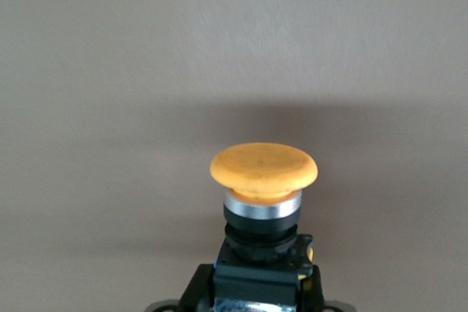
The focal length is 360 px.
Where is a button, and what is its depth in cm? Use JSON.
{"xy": [263, 173], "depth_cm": 12.7}
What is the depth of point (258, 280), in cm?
13.7
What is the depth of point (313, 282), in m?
0.14
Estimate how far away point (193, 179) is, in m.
0.25
